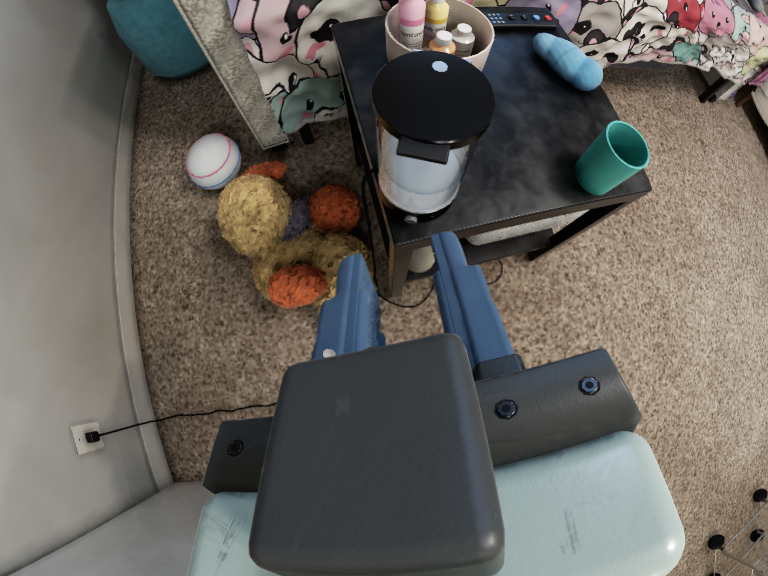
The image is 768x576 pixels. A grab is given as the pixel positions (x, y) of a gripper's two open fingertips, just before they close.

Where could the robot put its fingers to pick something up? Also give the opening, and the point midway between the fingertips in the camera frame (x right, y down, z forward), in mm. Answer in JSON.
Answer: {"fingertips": [[594, 129], [637, 180]], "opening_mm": 90, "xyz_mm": [311, -178, 387]}

